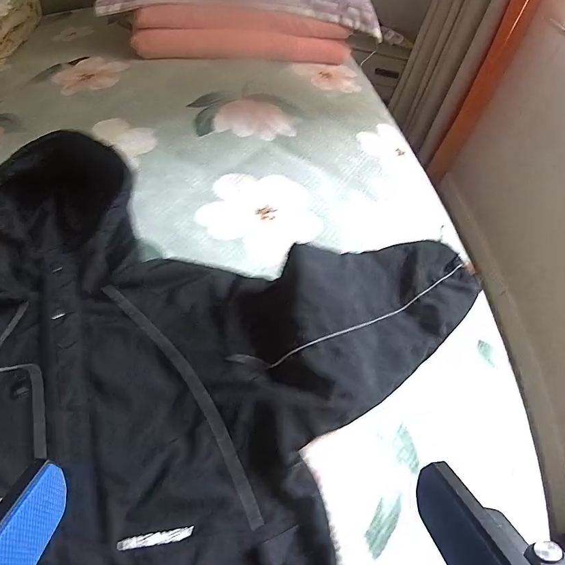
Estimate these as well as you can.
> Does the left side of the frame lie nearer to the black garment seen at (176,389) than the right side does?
Yes.
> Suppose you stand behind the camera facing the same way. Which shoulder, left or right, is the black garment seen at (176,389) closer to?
Left.
